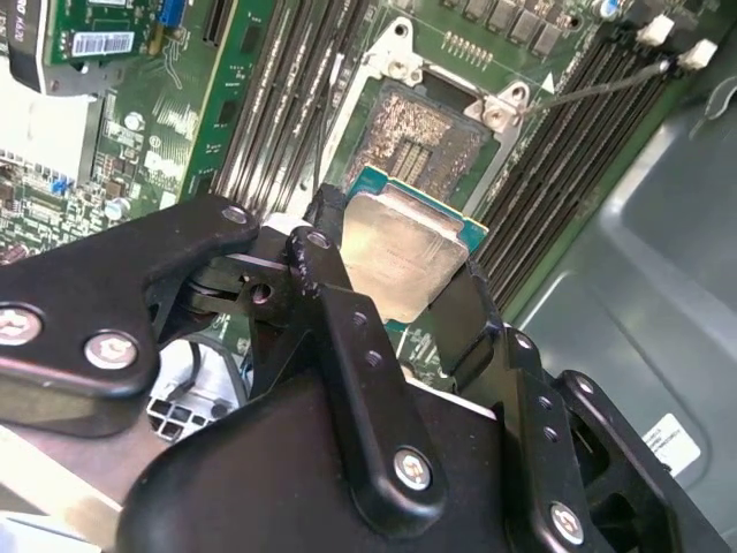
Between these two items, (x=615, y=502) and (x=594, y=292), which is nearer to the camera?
(x=615, y=502)

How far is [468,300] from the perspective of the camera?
0.137 m

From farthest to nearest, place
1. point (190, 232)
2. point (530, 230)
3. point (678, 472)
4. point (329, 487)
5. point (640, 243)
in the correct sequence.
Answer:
point (530, 230)
point (640, 243)
point (678, 472)
point (190, 232)
point (329, 487)

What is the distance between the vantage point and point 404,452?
6.3 cm

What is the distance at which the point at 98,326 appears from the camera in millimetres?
62

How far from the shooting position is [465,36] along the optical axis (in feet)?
0.603

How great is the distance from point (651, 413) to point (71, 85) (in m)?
0.218

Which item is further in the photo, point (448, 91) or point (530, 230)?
point (530, 230)

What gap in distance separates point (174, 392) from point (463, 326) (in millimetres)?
224

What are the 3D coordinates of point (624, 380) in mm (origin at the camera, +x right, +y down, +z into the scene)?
(94, 39, 165)

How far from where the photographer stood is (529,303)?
0.240 m

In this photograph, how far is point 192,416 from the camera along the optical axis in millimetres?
295

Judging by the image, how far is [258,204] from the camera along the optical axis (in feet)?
0.717

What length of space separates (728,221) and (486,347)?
0.103m

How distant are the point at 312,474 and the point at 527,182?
0.184m

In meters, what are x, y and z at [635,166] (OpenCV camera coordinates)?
(0.122, -0.049, 0.206)

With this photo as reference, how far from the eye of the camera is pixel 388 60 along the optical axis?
0.609ft

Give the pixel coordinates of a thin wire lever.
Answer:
[601, 88]
